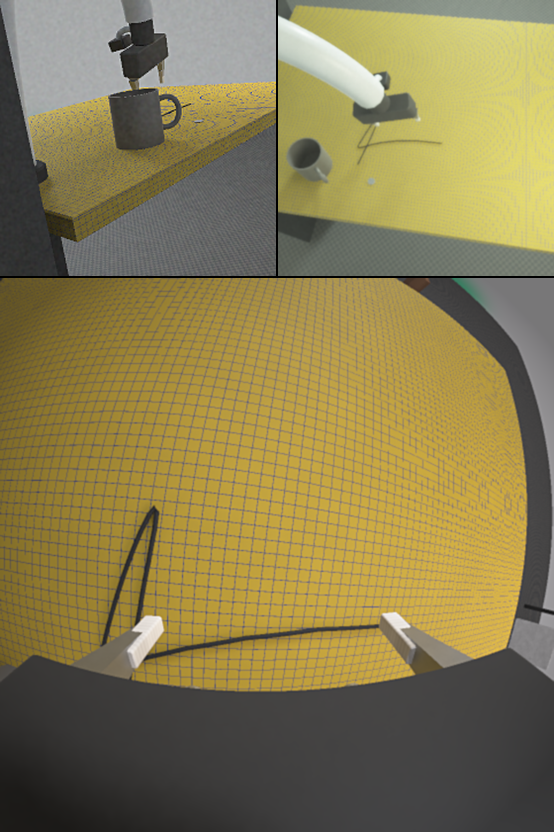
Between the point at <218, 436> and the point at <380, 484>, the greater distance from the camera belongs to the point at <380, 484>.
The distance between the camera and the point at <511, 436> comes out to 0.25 metres.
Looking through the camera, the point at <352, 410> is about 0.17 metres away.
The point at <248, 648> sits 0.17 metres from the camera.
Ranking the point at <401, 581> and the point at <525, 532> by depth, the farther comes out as the point at <525, 532>.
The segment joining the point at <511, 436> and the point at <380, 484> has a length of 0.35 metres.
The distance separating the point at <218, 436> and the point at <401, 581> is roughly 0.18 metres.
